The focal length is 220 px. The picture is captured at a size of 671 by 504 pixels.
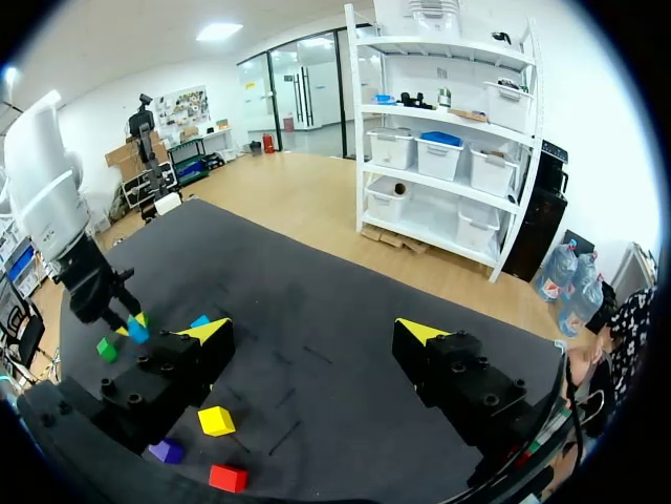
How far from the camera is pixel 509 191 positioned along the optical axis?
3.068 feet

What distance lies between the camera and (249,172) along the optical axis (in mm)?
3142

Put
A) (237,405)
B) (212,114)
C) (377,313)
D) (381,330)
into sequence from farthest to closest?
(212,114)
(377,313)
(381,330)
(237,405)

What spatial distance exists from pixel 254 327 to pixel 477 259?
1409 millimetres

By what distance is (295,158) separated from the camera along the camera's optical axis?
3.514 metres

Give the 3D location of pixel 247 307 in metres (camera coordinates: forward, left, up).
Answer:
(0.343, 0.121, -0.103)

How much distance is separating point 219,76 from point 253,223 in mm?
4257

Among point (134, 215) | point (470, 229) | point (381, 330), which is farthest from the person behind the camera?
point (134, 215)

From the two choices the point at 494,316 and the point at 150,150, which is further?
the point at 150,150

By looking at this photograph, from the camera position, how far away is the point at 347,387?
22.9 cm

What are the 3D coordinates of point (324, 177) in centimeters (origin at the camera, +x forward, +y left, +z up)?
(268.0, -4.0, 83.0)

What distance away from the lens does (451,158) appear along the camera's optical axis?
1014 mm

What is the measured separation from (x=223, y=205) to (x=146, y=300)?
86.65 inches

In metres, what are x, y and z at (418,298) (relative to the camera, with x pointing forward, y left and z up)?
(0.327, -0.157, -0.087)

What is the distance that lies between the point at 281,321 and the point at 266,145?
4.181 metres

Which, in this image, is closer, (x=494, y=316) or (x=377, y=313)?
(x=377, y=313)

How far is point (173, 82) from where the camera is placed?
2.327m

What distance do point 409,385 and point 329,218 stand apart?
1.757 meters

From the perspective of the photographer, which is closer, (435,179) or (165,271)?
(165,271)

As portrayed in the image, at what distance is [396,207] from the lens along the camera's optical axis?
142.4 cm

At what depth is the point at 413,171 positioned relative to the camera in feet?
3.990

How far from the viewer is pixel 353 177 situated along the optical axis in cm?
263.2

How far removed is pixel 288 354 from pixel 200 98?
432.3 centimetres
